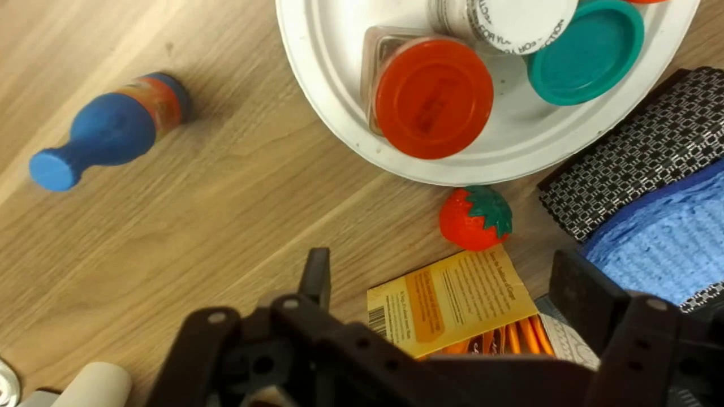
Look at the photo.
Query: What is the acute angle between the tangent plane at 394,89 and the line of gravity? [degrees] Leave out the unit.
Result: 86
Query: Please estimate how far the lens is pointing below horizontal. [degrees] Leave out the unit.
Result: 61
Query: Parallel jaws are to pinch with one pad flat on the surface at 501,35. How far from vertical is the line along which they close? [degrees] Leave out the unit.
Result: 8
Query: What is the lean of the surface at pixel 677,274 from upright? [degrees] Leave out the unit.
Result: 87
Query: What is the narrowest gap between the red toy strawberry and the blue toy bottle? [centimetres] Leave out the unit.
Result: 16.9
